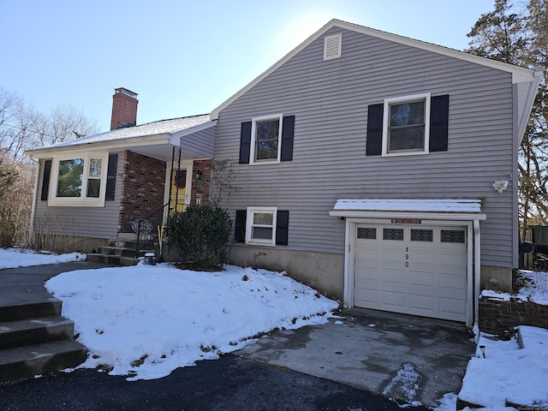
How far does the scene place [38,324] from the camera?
4.20 m

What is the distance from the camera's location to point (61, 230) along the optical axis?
448 inches

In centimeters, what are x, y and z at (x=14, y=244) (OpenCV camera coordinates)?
(-880, 132, 1200)

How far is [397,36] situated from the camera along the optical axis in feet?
28.0

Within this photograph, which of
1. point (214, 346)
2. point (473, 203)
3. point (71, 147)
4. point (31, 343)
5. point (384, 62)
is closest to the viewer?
point (31, 343)

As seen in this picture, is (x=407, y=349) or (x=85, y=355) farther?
(x=407, y=349)

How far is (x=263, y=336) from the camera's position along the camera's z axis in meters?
5.80

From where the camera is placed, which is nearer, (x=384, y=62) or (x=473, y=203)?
(x=473, y=203)

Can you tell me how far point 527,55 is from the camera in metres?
16.4

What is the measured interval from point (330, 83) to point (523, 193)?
14432mm

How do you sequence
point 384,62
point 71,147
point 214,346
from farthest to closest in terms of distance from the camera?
1. point 71,147
2. point 384,62
3. point 214,346

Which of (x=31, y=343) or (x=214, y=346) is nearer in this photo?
(x=31, y=343)

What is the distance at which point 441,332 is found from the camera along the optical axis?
662cm

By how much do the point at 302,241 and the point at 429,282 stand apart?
311 cm

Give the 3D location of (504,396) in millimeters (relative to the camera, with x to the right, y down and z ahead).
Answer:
(1904, 1572, 2924)

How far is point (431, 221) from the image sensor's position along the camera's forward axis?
7.74m

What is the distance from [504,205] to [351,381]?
5.21 m

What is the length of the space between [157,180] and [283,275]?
5402mm

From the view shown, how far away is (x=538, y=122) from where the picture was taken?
1745 centimetres

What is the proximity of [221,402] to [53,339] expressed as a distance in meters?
2.27

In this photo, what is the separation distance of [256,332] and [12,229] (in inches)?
427

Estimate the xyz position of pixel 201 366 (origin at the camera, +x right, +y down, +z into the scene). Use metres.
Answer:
(-0.87, 1.94, 4.26)

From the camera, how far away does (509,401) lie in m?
2.85
